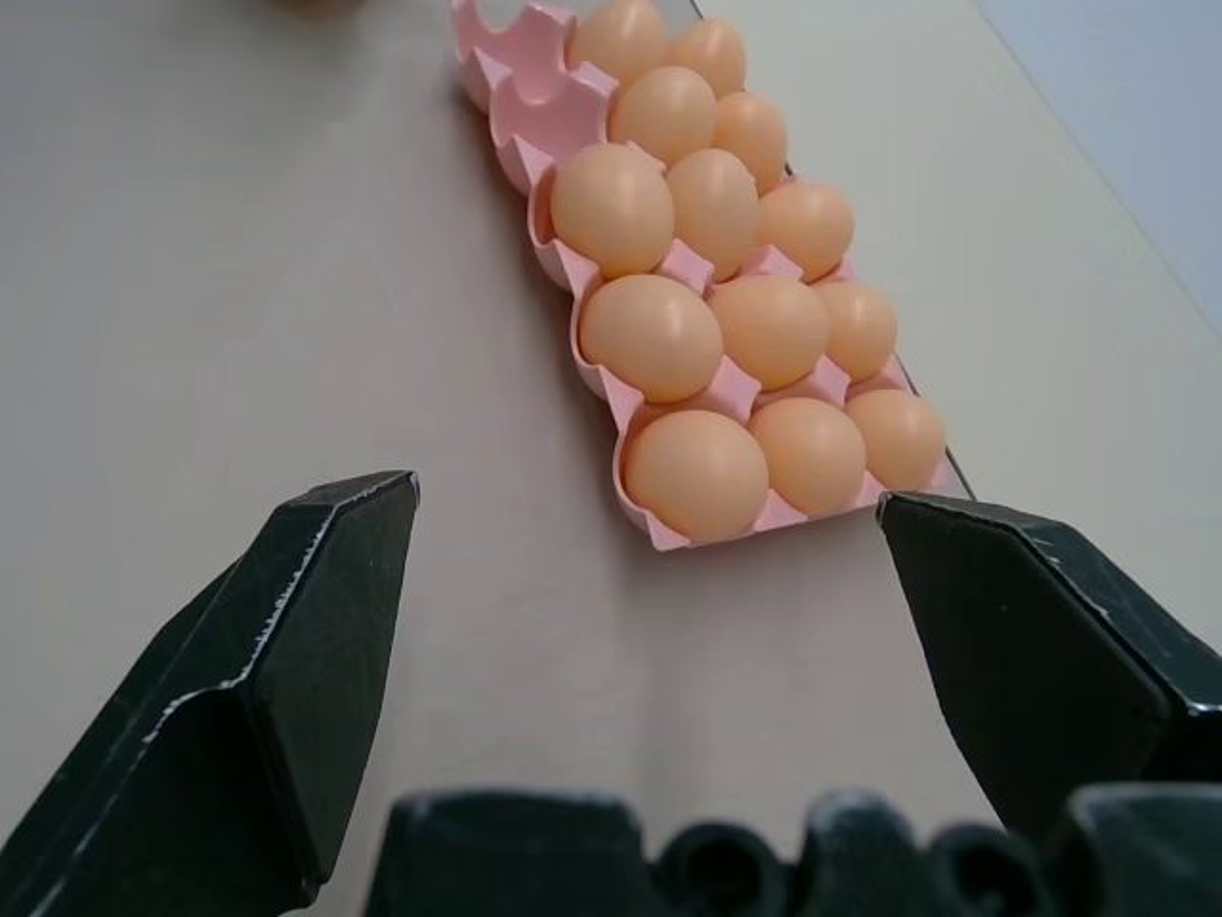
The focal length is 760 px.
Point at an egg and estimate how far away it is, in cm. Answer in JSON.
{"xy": [694, 467], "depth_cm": 20.9}
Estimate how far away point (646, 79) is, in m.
0.279
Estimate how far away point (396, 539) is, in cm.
9.6
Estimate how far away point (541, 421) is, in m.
0.236
